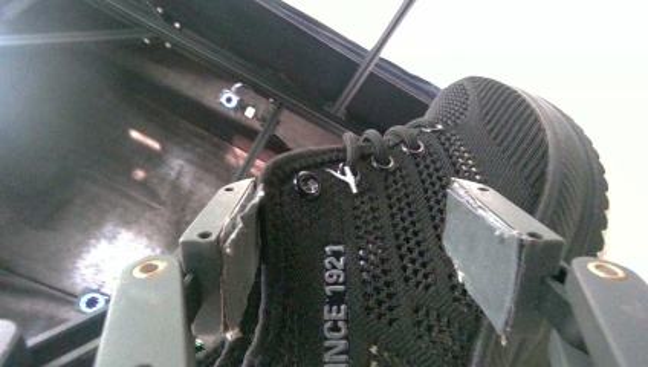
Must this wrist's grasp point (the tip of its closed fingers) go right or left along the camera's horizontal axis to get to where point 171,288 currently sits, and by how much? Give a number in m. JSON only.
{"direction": "left", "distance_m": 0.037}

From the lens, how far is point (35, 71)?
4.041 ft

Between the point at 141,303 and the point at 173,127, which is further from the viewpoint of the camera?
the point at 173,127

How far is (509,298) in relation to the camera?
71 millimetres

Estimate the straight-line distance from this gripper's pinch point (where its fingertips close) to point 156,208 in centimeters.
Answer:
130.2

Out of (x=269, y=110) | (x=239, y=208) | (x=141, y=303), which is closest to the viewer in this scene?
(x=141, y=303)

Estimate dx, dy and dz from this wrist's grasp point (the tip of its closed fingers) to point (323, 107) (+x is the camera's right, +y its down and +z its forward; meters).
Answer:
(-0.010, -0.370, 1.495)

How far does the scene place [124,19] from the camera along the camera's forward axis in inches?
55.46

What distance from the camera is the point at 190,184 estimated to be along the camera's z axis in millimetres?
1329

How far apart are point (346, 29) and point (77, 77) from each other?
1.078 m

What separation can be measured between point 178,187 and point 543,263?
1.382m

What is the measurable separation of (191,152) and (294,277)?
1.373 m

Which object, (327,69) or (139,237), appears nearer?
(139,237)

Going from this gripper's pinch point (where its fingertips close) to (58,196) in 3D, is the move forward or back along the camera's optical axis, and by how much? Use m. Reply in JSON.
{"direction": "forward", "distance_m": 1.007}

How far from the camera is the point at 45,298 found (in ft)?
3.343

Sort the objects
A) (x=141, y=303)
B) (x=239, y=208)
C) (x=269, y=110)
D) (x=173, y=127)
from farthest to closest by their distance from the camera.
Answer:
(x=269, y=110), (x=173, y=127), (x=239, y=208), (x=141, y=303)

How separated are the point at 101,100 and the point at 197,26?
538mm

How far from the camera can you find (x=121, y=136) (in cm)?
127.9

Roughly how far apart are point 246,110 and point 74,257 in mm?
873

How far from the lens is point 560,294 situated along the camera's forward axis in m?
0.064

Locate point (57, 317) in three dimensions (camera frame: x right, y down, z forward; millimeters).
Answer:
(-819, 413, 1015)

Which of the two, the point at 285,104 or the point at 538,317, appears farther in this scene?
the point at 285,104

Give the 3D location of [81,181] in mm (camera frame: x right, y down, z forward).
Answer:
(-854, -7, 1165)

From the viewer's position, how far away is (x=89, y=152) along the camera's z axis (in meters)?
1.210

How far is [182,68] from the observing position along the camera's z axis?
4.902ft

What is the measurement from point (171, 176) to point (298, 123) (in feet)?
2.089

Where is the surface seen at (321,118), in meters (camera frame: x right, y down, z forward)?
(-0.008, -0.306, 1.577)
